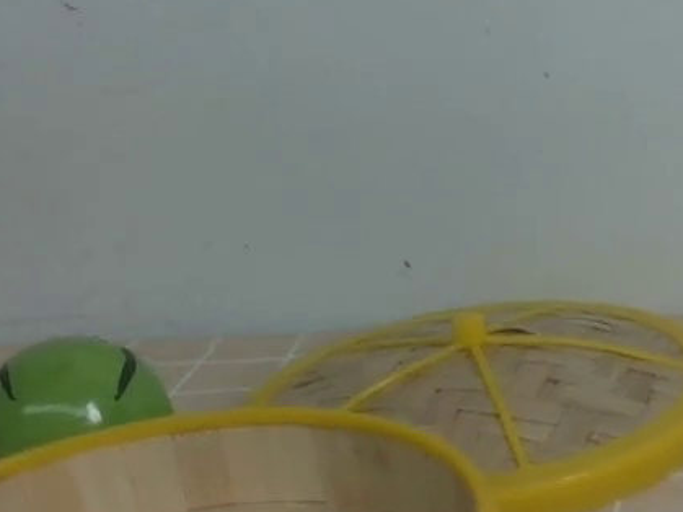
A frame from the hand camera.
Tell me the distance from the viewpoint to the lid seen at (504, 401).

24.4 in.

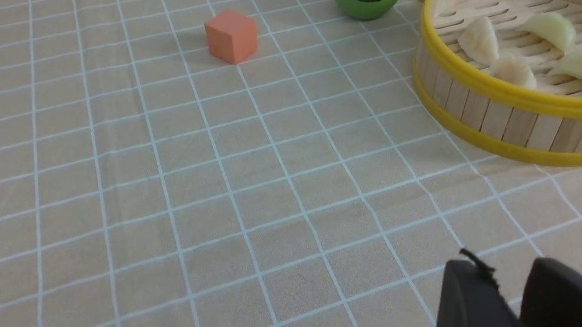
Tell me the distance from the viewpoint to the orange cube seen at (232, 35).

19.7 in.

